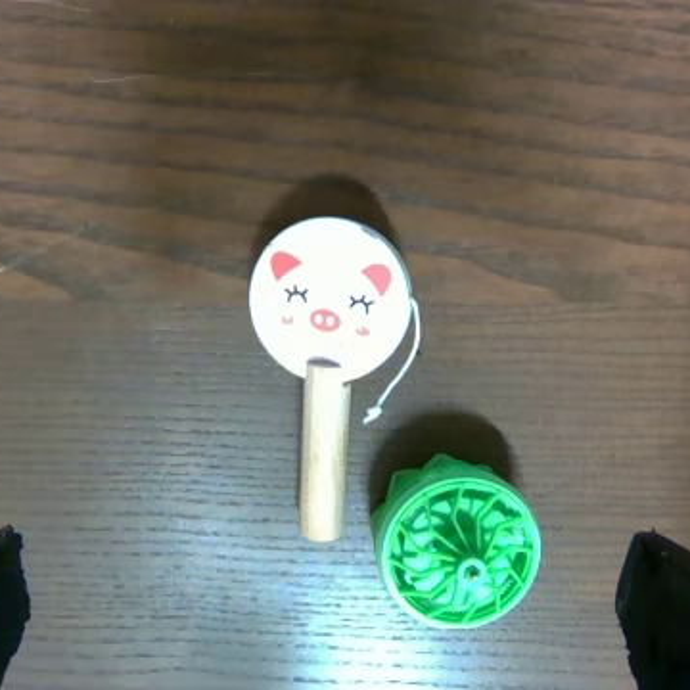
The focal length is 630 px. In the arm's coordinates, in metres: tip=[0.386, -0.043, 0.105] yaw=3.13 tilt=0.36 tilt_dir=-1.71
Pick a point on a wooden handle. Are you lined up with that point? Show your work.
Wooden handle: pixel (328, 391)
Where the gripper would land: (294, 411)
Gap right in the image ≈ 0.010 m
Gap up in the image ≈ 0.010 m
Image right, in the arm's axes = (cos(yaw), sin(yaw)) = (cos(3.13), sin(3.13)) = (-1.000, 0.012)
Image up, in the arm's axes = (-sin(yaw), cos(yaw)) = (-0.012, -1.000)
Move = gap right × image right + gap up × image up = 0.010 × (-1.000, 0.012) + 0.010 × (-0.012, -1.000) = (-0.010, -0.010) m
Target = tip + move = (0.386, -0.043) + (-0.010, -0.010) = (0.376, -0.053) m
Distance to move = √((-0.010)² + (-0.010)²) = 0.014 m
Lined up (within 0.02 m)? 0.014 < 0.02, so yes
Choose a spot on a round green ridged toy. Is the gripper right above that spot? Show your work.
Round green ridged toy: pixel (455, 528)
Where the gripper would land: (294, 411)
Gap right in the image ≈ 0.049 m
Gap up in the image ≈ -0.031 m
Image right, in the arm's axes = (cos(yaw), sin(yaw)) = (cos(3.13), sin(3.13)) = (-1.000, 0.012)
Image up, in the arm's axes = (-sin(yaw), cos(yaw)) = (-0.012, -1.000)
Move = gap right × image right + gap up × image up = 0.049 × (-1.000, 0.012) + (-0.031) × (-0.012, -1.000) = (-0.049, 0.032) m
Target = tip + move = (0.386, -0.043) + (-0.049, 0.032) = (0.337, -0.011) m
Distance to move = √((-0.049)² + 0.032²) = 0.059 m
Lined up (within 0.02 m)? 0.059 ≥ 0.02, so no
